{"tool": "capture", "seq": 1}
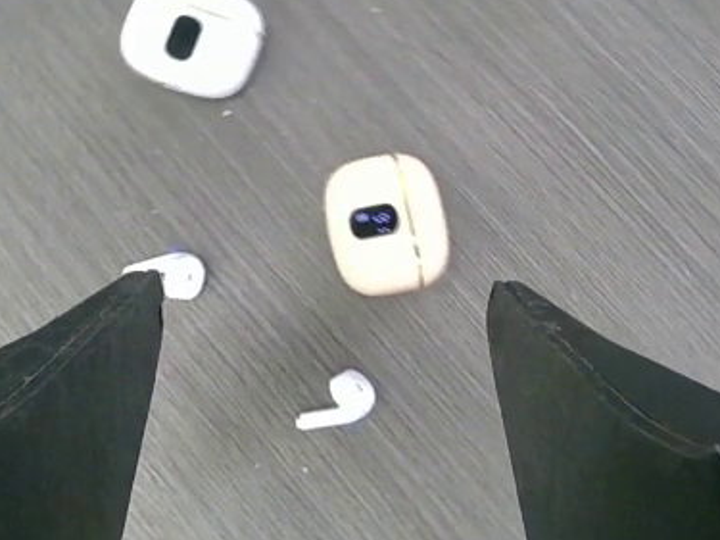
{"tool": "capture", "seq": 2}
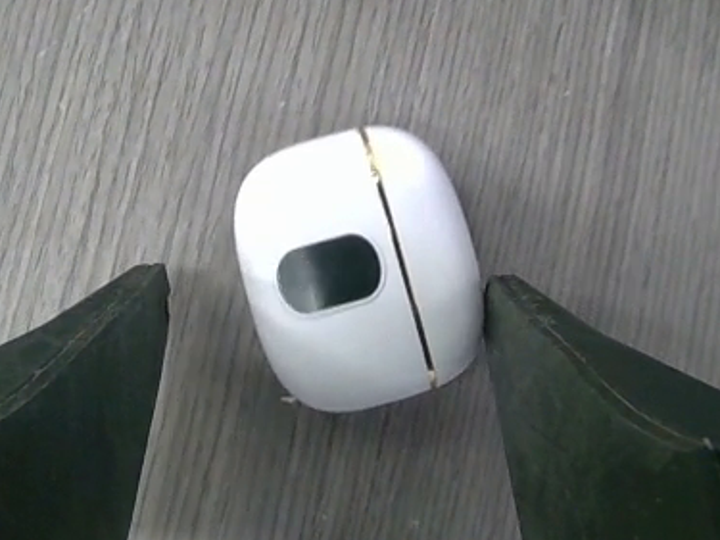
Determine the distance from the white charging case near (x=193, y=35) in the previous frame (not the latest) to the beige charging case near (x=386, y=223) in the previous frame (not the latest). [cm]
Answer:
around 10.4cm
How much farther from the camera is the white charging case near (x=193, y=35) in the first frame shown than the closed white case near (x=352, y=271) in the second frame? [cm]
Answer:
15.1cm
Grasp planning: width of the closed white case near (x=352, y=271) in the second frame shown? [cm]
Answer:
around 4.3cm
